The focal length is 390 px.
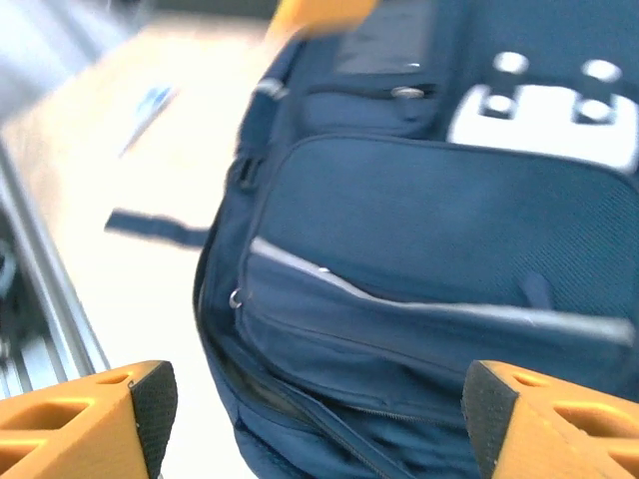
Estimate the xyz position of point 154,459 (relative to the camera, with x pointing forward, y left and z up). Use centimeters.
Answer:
(8.5, 3.6, -4.9)

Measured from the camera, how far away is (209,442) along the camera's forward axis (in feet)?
0.936

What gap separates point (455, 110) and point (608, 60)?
10.7cm

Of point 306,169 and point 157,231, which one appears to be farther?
point 157,231

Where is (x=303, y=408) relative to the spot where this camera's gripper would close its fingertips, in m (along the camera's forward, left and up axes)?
(0.127, 0.009, -0.063)

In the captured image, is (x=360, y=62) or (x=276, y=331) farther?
(x=360, y=62)

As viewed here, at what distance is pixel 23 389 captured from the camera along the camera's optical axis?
1.108 feet

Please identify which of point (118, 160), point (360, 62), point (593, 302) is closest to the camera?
point (593, 302)

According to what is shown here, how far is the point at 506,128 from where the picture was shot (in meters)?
0.277

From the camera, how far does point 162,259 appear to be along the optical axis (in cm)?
37.0

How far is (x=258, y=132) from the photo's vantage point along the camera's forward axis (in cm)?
36.1

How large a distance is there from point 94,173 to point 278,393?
35.7 centimetres

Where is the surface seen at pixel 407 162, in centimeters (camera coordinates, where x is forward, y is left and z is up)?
(28.1, -6.5, 5.4)

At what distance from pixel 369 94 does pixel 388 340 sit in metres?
0.199

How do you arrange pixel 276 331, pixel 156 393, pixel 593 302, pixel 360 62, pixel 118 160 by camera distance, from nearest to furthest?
pixel 156 393
pixel 593 302
pixel 276 331
pixel 360 62
pixel 118 160

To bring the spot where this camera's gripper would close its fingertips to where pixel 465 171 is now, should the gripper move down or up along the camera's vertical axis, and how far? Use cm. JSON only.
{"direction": "up", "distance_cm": 7.9}

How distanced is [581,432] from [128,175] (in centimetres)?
45.9

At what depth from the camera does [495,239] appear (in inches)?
9.70

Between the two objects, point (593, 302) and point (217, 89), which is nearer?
point (593, 302)

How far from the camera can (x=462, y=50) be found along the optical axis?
0.322m

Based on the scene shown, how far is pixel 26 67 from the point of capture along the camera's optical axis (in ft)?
1.854

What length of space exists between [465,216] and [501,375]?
18.8 cm

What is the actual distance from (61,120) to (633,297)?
2.016 feet

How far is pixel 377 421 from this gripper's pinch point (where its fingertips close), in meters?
0.145

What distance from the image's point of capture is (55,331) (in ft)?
1.176

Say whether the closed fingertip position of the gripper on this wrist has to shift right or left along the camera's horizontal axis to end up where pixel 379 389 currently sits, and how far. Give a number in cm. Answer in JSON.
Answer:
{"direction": "right", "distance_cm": 3.4}

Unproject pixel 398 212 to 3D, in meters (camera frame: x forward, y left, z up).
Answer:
(0.268, -0.056, 0.017)
